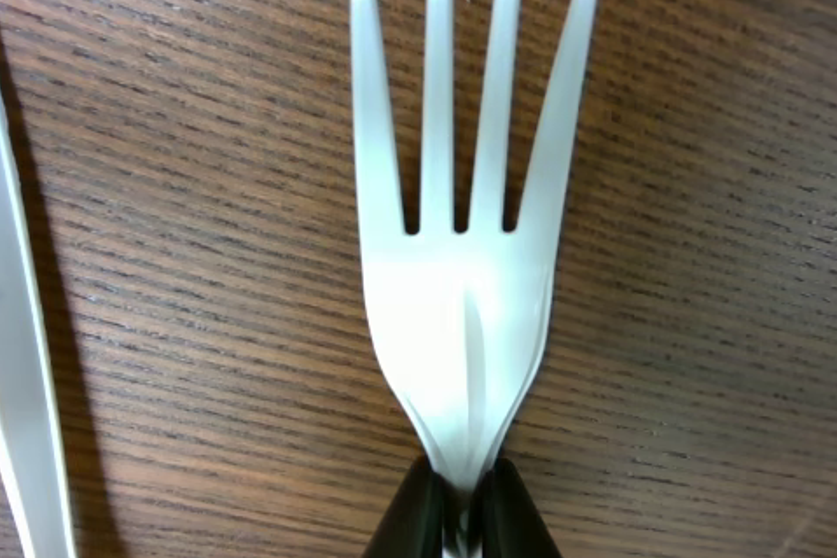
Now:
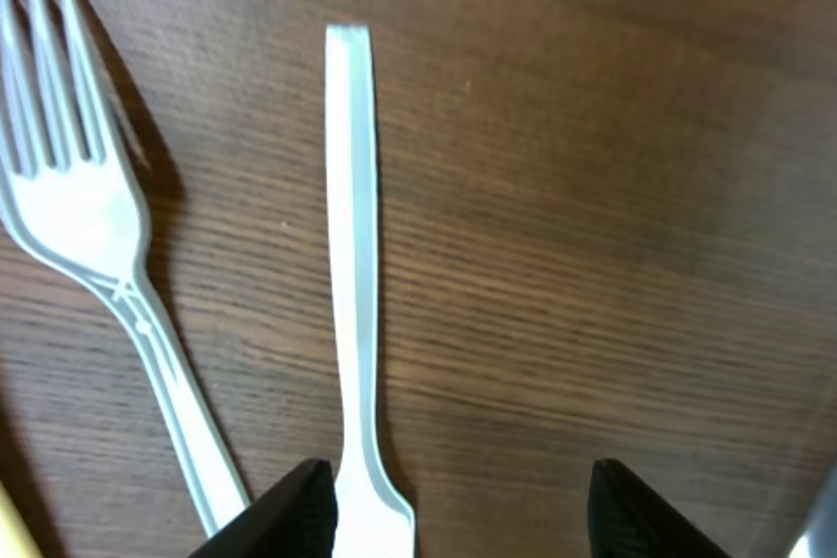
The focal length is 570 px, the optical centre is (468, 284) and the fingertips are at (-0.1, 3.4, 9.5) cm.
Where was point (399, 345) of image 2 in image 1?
[119, 437]
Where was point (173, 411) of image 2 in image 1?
out of view
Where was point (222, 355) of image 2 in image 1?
out of view
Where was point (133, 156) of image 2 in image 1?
out of view
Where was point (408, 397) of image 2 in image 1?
[148, 509]
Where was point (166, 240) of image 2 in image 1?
out of view
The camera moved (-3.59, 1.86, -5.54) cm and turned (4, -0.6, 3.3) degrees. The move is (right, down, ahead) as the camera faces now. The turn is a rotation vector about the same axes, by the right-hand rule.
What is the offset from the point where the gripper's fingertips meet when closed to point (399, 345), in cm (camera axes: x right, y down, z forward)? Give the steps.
Same point in image 1: (119, 437)
Lens distortion: small
With the camera's turn undone = (119, 437) rotated by (-4, 0.6, -3.3) degrees = (130, 500)
Parallax in x = 130 - 399 = -269 px
Pixels from centre = 130 - 468 = -338 px
Depth = (focal length * move right - pixels from centre * move ahead) / parallax = (570 * (-3.59) - (-338) * (-5.54)) / (-269) = (-2046.3 - 1872.52) / (-269) = -3918.82 / (-269) = 14.6 cm
Right of the camera = (x - centre x) * depth / focal length = (399 - 468) * 14.6 / 570 = -1.8 cm
Down from the camera = (y - centre y) * depth / focal length = (345 - 284) * 14.6 / 570 = 1.6 cm
Offset = (right, down, depth) - fingertips = (-1.8, 1.6, 14.6) - (-0.1, 3.4, 9.5) = (-1.7, -1.8, 5.1) cm
Would the fingertips close on that exact spot? no
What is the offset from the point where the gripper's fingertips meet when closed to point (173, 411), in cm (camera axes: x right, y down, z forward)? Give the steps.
Same point in image 1: out of view, so can't triangulate
Depth ~ 14.4 cm
Right of the camera = (x - centre x) * depth / focal length = (173 - 468) * 14.4 / 570 = -7.5 cm
Down from the camera = (y - centre y) * depth / focal length = (411 - 284) * 14.4 / 570 = 3.2 cm
Offset = (right, down, depth) - fingertips = (-7.5, 3.2, 14.4) - (-0.1, 3.4, 9.5) = (-7.4, -0.2, 4.9) cm
Would the fingertips close on that exact spot? no
